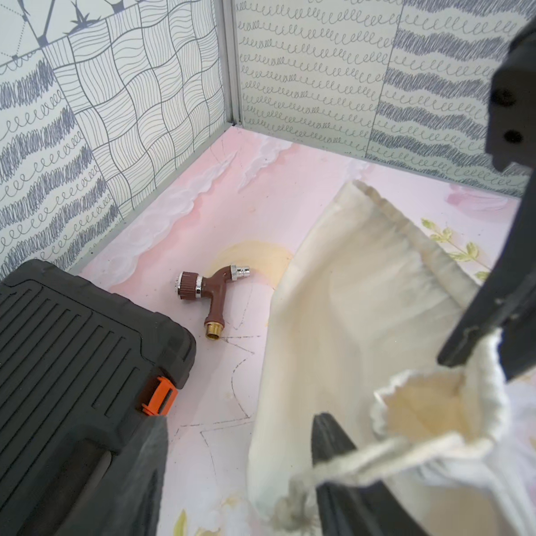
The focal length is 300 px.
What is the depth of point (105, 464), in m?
0.305
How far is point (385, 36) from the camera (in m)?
0.524
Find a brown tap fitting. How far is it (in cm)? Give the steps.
Pixel: (216, 292)
Edges: (178, 278), (225, 300)
Size in pixels = √((225 - 178)² + (300 - 278)²) = 52 px
Physical size ≈ 7.3 cm
Depth = focal length × physical size / size in pixels = 300 × 7.3 / 52 = 42.1 cm
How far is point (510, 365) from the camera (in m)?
0.081
